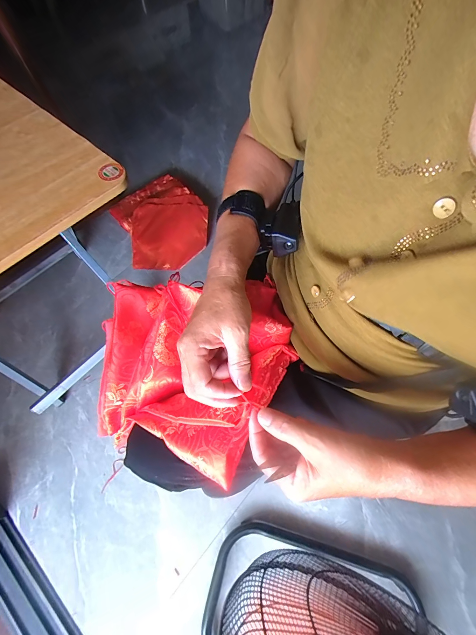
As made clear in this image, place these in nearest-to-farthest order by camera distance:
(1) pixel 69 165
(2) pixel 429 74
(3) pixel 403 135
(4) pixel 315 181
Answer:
(2) pixel 429 74
(3) pixel 403 135
(4) pixel 315 181
(1) pixel 69 165

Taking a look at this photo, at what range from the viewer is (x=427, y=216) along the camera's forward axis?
0.199m

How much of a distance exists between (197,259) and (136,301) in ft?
1.941

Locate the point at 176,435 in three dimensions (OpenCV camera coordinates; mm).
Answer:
(-72, 138, 326)

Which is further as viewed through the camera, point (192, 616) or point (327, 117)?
point (192, 616)

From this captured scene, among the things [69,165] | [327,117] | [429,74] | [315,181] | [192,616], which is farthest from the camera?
[192,616]

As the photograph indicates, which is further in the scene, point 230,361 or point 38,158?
point 38,158

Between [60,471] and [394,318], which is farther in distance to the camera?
[60,471]

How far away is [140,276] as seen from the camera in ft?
3.010

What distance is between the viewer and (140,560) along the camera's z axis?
2.108 feet

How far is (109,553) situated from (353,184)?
866 mm

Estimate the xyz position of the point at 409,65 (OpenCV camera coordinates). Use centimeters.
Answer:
(10.7, -15.7, 17.4)

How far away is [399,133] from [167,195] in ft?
3.086

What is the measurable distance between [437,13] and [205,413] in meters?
0.336

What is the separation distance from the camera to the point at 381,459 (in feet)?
0.728

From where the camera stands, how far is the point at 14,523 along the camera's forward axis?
0.656 metres

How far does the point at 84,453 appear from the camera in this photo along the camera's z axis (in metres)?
0.729

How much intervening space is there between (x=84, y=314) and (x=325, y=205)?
0.860 m

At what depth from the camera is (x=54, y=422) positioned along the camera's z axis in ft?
2.463

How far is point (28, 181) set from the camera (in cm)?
44.1

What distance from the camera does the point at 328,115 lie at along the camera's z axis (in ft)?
0.718

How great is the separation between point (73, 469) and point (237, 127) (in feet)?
4.500

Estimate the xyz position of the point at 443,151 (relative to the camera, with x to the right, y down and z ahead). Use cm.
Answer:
(12.4, -10.0, 16.7)
